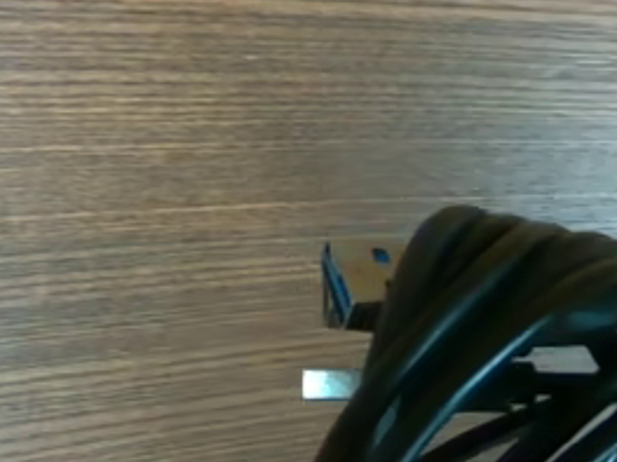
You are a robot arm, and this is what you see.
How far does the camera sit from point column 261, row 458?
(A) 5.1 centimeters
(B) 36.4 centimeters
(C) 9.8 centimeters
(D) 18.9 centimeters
(D)
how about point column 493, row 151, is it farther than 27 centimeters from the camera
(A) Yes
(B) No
(B)
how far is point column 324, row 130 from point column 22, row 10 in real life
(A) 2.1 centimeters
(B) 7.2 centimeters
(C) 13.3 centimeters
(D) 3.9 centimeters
(B)
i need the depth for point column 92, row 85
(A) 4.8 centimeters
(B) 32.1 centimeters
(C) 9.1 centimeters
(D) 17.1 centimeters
(D)
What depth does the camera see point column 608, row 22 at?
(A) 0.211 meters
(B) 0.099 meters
(A)
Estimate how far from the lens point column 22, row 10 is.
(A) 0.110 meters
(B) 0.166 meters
(B)
